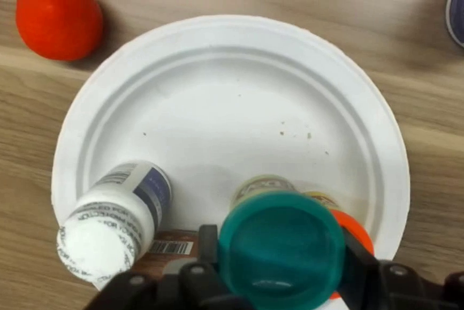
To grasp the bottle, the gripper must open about 4.4 centimeters.
